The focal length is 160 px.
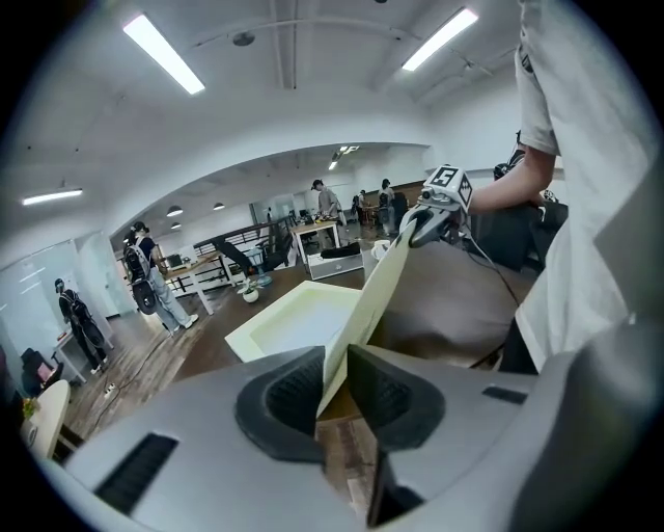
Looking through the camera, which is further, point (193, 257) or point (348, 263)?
point (193, 257)

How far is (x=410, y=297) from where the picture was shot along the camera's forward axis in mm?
450

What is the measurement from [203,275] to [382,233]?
472.1 centimetres

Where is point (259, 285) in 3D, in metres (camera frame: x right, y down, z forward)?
(-0.363, 0.087, 0.720)

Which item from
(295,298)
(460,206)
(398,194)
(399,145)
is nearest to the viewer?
(460,206)

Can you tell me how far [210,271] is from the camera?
2724 millimetres

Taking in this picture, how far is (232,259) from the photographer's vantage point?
1.876m

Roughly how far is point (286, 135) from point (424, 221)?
9.525 feet

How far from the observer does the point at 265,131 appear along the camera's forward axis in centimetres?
197.9

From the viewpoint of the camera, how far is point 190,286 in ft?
8.847

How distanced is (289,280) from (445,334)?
644mm

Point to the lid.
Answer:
(370,300)

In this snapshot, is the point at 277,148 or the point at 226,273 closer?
the point at 277,148

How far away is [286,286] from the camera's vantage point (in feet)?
2.208

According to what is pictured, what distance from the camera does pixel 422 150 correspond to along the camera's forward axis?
2785mm

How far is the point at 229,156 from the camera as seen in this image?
2.003m

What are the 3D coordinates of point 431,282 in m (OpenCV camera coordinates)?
(0.342, 0.052, 0.502)

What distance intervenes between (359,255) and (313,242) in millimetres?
3784
